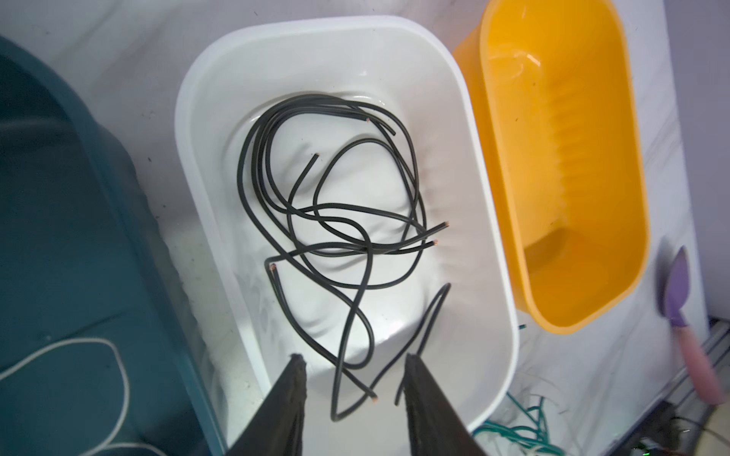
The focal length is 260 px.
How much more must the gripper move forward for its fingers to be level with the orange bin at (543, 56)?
Projected onto the approach axis, the distance from the fingertips to the orange bin at (543, 56) comes to 0.23 m.
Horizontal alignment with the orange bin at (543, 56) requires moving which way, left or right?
To grasp the orange bin at (543, 56), the jaws have to slide right.
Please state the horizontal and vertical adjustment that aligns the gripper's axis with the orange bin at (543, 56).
The alignment correction needed for the orange bin at (543, 56) in the gripper frame is 0.19 m right and 0.11 m up.
